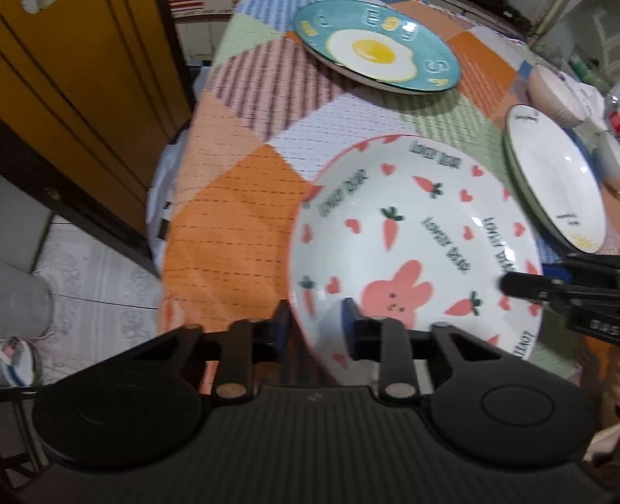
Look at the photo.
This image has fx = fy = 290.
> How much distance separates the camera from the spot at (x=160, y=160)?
Close to 19.4 inches.
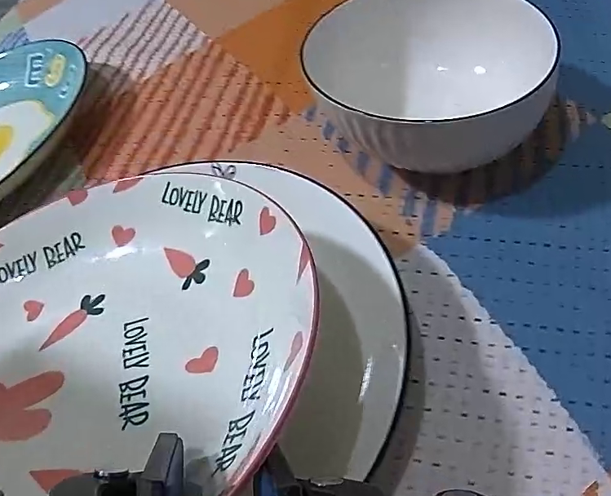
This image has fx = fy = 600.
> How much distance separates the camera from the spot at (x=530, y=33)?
Close to 10.5 inches.
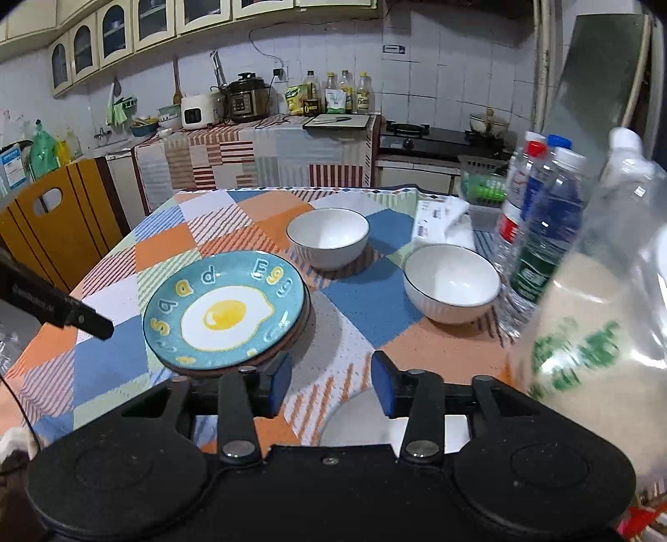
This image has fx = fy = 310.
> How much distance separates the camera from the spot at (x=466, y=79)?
Close to 51.0 inches.
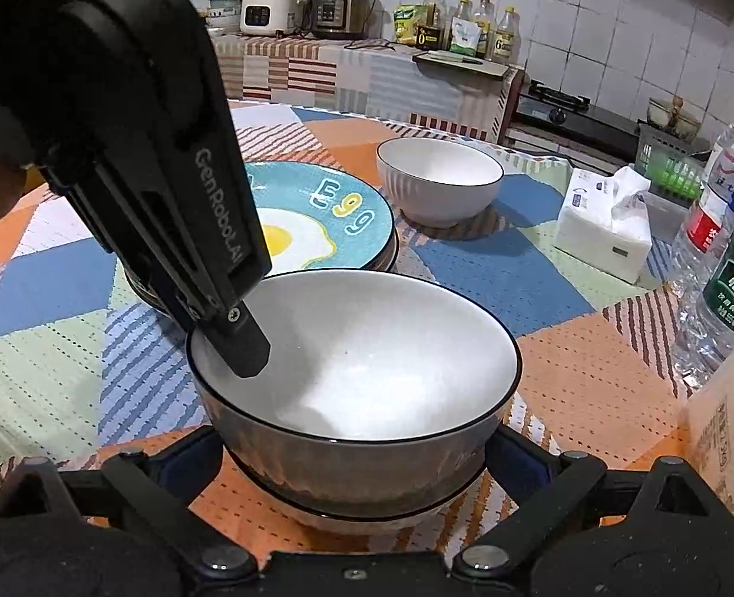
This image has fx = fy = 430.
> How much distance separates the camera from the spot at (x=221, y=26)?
Close to 62.2 inches.
